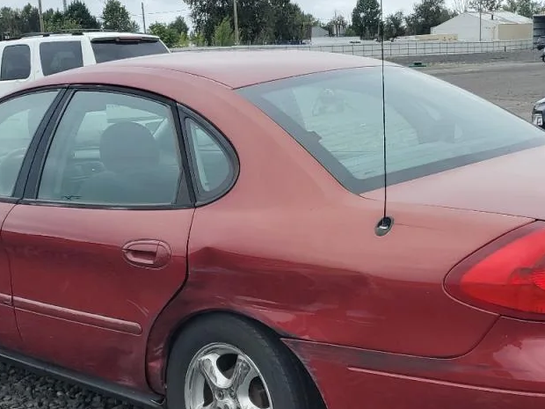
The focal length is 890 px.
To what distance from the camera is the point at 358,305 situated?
2.57 metres

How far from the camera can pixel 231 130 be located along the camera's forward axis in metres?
3.07

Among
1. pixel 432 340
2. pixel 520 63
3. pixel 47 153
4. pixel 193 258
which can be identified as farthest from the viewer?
pixel 520 63

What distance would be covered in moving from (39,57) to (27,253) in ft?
29.7

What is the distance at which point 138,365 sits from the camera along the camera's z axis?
3224 mm

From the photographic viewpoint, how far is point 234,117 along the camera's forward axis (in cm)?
309

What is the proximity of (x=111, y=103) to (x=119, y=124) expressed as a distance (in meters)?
0.13

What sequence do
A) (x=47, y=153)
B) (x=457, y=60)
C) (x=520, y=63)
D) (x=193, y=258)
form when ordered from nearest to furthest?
(x=193, y=258) → (x=47, y=153) → (x=520, y=63) → (x=457, y=60)

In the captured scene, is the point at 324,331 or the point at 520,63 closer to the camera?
the point at 324,331

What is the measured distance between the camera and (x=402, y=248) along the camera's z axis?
2533mm

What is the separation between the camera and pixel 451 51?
71168 millimetres

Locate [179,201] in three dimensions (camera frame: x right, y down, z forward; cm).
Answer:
(-32, -1, 311)

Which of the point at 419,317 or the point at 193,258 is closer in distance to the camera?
the point at 419,317

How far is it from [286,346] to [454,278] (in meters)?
0.61

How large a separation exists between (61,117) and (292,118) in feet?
3.64

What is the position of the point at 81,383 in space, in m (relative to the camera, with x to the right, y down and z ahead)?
(-0.76, 0.71, 3.51)

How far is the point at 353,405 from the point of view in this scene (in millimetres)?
2632

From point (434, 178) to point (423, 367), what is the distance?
0.67 meters

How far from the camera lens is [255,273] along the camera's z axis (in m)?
2.78

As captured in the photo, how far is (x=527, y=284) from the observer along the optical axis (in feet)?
7.77

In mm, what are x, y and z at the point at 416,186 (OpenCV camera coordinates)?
(449, -56, 2804)

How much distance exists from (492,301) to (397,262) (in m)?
0.29

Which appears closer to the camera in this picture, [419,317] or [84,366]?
[419,317]
